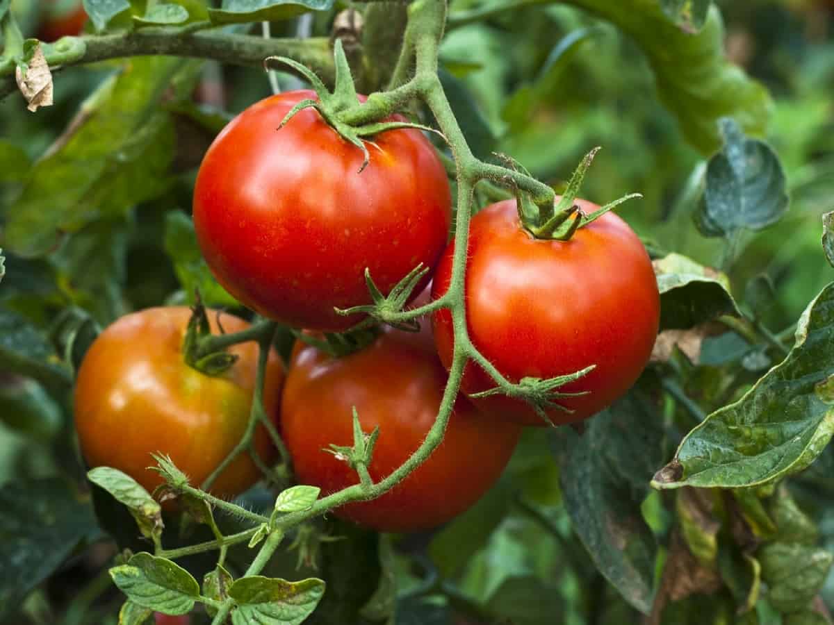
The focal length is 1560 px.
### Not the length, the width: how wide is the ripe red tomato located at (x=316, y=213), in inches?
about 3 in

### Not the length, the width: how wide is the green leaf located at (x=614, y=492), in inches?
about 1 in

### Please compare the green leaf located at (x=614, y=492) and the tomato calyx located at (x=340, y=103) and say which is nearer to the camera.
the tomato calyx

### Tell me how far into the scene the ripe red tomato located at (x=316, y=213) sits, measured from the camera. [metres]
about 0.41 m

